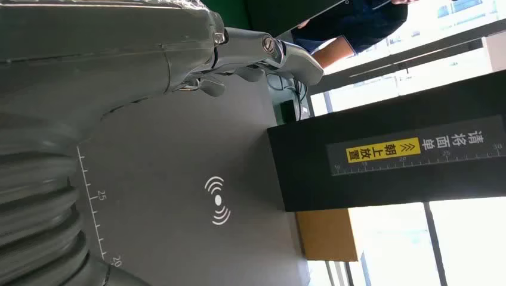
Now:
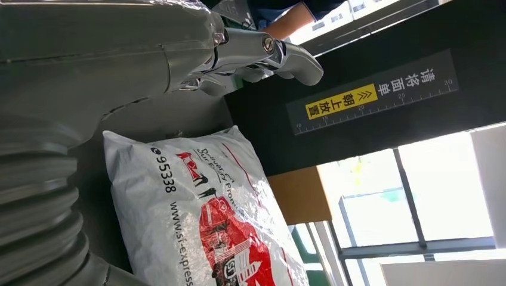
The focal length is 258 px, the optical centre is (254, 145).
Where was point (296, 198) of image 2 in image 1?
[324, 235]
